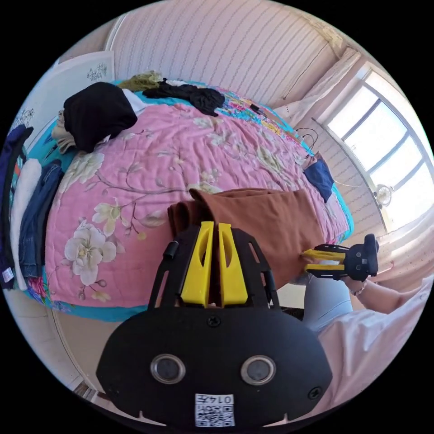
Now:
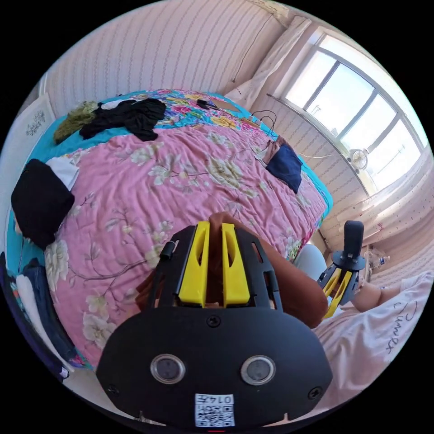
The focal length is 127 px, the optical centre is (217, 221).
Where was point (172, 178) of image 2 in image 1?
[226, 146]
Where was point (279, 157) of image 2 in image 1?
[315, 167]
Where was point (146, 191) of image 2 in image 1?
[202, 144]
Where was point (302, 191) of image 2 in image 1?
[330, 203]
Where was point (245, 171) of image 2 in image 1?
[286, 166]
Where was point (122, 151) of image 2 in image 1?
[185, 113]
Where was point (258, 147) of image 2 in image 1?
[298, 155]
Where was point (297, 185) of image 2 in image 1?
[328, 195]
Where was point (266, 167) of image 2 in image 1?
[303, 172]
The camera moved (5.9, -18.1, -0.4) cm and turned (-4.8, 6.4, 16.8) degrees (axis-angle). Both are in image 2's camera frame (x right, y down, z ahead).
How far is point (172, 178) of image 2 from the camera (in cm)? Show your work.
Same point in image 1: (226, 146)
Lens distortion: too large to triangulate
Estimated depth ≈ 45.1 cm
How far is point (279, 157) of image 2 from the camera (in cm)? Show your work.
Same point in image 1: (315, 167)
Lens distortion: too large to triangulate
Estimated depth ≈ 70.2 cm
